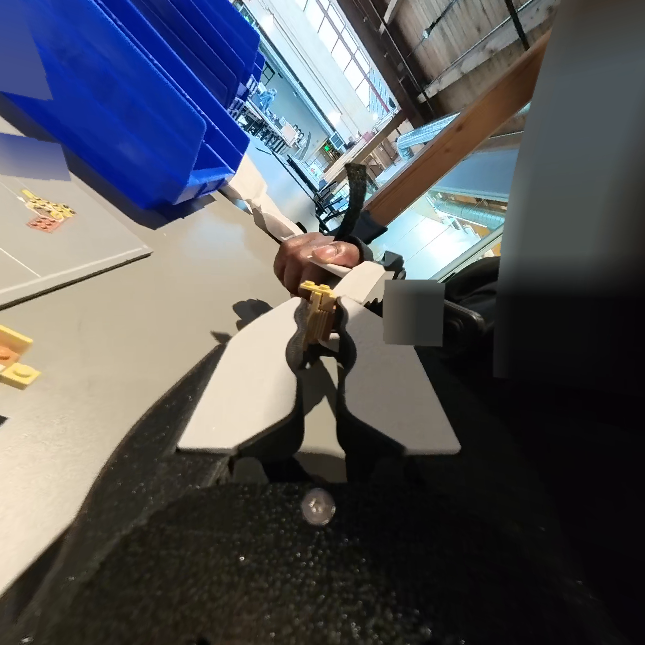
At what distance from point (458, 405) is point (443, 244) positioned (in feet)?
15.309

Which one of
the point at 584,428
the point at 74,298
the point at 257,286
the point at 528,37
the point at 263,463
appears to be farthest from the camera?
the point at 528,37

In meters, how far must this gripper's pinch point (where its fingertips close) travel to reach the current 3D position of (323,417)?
0.174

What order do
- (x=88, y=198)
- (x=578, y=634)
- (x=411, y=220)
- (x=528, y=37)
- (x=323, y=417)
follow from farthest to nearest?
(x=411, y=220)
(x=528, y=37)
(x=323, y=417)
(x=88, y=198)
(x=578, y=634)

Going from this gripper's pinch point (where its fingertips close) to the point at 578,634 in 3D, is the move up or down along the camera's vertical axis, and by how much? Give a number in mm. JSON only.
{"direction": "down", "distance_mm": 53}

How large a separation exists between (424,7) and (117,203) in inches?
220.07

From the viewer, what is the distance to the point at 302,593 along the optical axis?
4.0cm

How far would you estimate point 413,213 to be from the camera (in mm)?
4907

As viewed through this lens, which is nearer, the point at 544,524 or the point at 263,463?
the point at 544,524

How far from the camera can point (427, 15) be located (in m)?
3.697

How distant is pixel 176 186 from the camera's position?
9.63 inches

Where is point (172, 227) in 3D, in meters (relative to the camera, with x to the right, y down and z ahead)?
(-0.156, -0.099, 0.281)

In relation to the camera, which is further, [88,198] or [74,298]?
[88,198]

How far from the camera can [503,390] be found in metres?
0.231

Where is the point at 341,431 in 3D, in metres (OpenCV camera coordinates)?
(0.005, 0.030, 0.075)

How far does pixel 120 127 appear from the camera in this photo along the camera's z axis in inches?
8.69

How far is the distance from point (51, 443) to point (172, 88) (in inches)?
9.66

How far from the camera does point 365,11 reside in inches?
167.36

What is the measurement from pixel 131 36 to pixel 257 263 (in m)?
0.302

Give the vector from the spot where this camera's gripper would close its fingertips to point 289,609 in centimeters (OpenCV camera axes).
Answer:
(-0.4, 5.1, -10.5)

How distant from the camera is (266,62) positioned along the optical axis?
4873 mm

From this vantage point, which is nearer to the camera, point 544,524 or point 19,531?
point 544,524

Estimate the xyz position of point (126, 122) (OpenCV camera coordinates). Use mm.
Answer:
(-158, -161, 219)

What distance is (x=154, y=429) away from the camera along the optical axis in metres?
0.066

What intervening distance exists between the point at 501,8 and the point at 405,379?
467.7 centimetres

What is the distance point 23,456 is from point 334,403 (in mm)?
253

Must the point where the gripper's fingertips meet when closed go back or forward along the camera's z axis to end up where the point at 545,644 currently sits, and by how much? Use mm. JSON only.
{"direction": "back", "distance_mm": 107}
